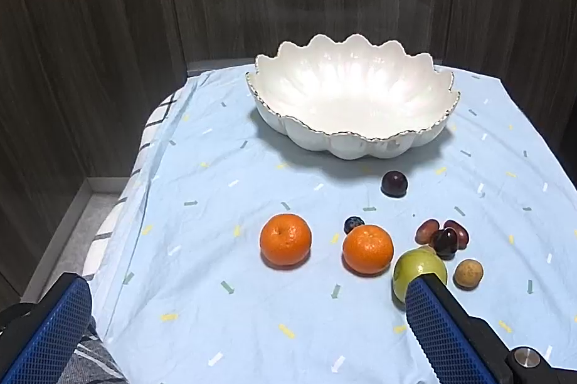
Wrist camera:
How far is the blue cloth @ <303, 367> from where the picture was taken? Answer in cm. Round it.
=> Somewhere near 26cm.
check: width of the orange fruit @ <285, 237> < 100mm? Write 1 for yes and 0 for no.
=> 1
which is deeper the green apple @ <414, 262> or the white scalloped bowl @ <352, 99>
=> That would be the white scalloped bowl.
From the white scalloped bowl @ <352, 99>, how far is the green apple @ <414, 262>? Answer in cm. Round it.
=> Roughly 33cm.
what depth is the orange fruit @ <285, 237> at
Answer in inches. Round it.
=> About 13in from the camera.
